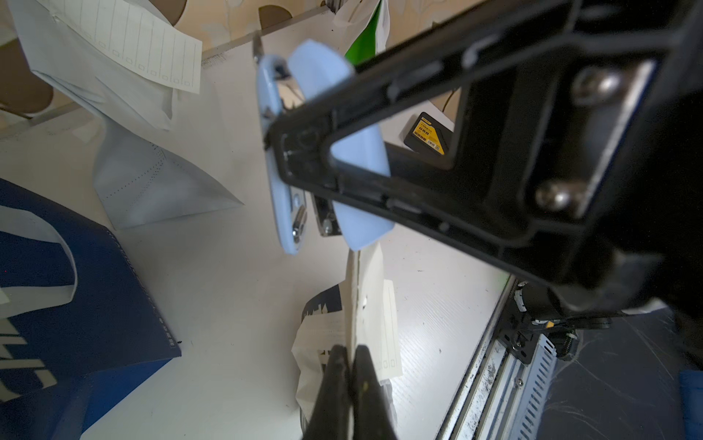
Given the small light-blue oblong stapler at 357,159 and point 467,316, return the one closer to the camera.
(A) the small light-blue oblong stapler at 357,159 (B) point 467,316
(A) the small light-blue oblong stapler at 357,159
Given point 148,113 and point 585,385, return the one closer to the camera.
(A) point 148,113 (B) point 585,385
(A) point 148,113
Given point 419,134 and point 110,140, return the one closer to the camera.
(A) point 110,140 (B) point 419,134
(A) point 110,140
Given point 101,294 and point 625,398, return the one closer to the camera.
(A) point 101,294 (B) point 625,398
(A) point 101,294
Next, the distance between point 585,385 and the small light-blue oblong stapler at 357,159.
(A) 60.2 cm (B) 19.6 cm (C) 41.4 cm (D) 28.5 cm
(A) 60.2 cm
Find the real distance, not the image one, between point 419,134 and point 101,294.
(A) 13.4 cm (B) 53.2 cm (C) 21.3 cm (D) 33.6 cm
(B) 53.2 cm
